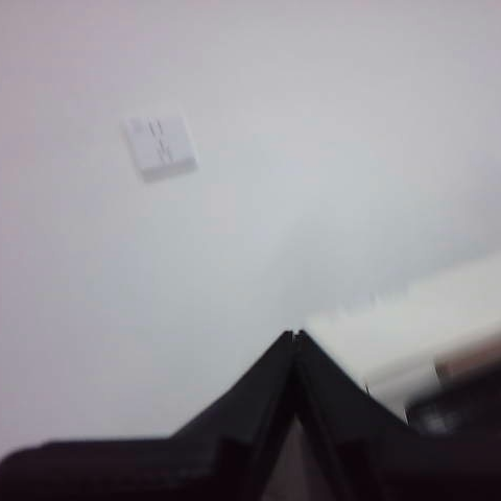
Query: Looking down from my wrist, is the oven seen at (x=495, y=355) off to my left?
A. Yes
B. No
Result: B
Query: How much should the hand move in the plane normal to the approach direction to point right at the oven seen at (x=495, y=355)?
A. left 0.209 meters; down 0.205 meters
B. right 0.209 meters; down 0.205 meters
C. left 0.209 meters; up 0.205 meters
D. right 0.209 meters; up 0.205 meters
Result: B
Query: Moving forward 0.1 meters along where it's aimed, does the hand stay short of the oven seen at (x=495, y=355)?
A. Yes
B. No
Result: A
